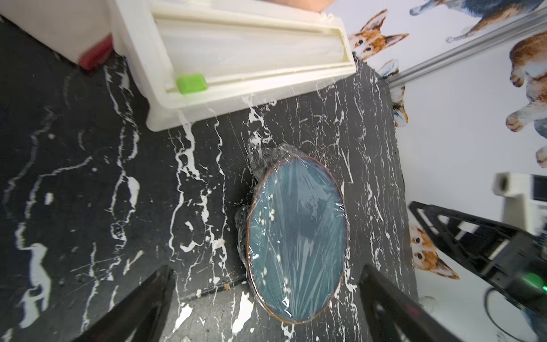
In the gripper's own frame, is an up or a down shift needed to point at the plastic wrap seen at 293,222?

Shift down.

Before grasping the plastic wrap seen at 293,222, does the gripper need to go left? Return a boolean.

False

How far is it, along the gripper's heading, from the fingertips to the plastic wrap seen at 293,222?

15.3 centimetres from the fingertips.

